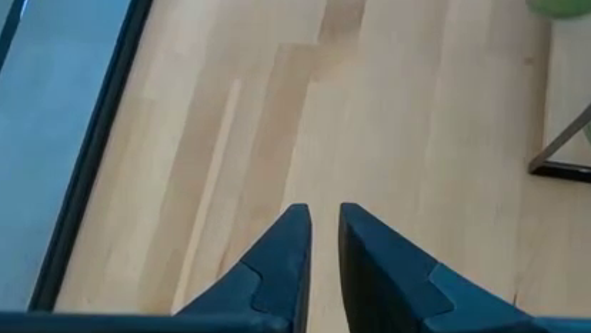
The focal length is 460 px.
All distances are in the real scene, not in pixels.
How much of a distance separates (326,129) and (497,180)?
0.18m

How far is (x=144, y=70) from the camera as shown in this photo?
58.5cm

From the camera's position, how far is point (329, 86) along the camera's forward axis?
527mm

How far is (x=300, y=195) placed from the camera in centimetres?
50.4

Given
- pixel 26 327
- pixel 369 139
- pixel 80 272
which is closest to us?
pixel 26 327

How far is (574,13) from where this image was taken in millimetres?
423

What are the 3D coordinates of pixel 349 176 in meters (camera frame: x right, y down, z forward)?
(0.056, 0.010, 0.498)

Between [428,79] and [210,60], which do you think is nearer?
[428,79]

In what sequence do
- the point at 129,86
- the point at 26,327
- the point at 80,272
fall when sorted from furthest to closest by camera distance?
the point at 129,86, the point at 80,272, the point at 26,327

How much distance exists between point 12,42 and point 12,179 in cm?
56.4

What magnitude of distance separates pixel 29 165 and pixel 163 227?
4.321 ft

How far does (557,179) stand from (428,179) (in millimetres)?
119

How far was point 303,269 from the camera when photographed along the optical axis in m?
0.08

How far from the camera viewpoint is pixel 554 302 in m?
0.43

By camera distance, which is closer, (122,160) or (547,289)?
(547,289)

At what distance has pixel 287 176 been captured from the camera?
1.680ft

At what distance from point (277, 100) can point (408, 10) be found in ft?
0.60

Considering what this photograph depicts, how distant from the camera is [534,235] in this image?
1.469 feet

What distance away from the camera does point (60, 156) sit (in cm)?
156.0

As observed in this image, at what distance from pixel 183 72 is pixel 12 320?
0.56m

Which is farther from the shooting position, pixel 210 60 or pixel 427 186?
pixel 210 60

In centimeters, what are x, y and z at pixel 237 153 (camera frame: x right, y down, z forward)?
(-6.7, -1.5, 53.1)

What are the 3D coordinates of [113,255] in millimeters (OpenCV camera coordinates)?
(-212, 103, 533)
